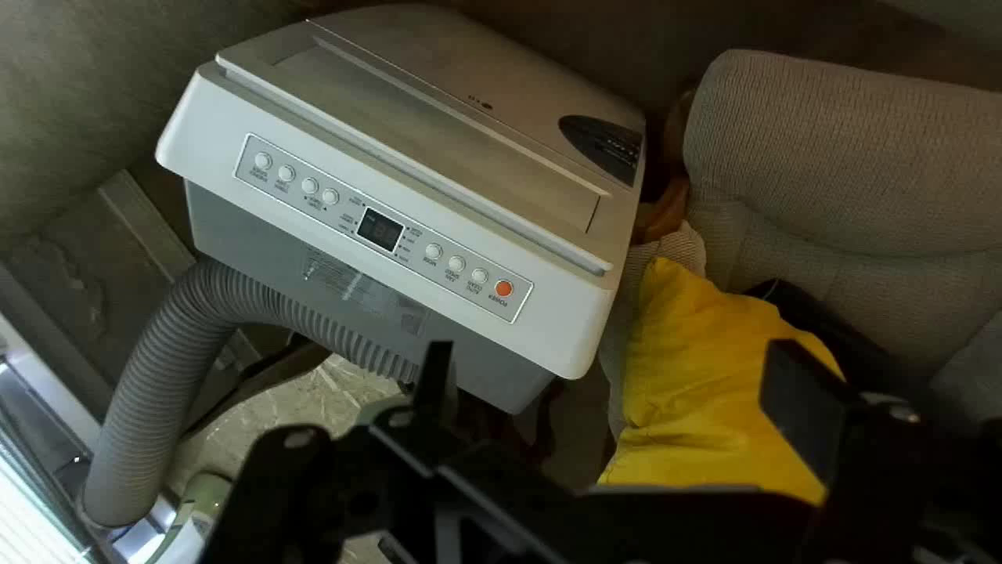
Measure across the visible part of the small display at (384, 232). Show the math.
Physical span ≈ 3.9 cm
Endpoints: (362, 221), (397, 239)
Apparent span = √((397 - 362)² + (239 - 221)²) = 39 px
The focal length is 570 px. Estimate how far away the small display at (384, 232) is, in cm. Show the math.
Distance from the camera = focal length × physical span / apparent span = 570 × 3.9 / 39 = 57.0 cm
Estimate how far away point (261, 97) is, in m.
0.55
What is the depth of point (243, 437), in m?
1.13
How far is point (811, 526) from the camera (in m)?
0.08
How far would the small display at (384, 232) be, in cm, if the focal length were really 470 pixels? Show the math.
Distance from the camera = focal length × physical span / apparent span = 470 × 3.9 / 39 = 47.0 cm
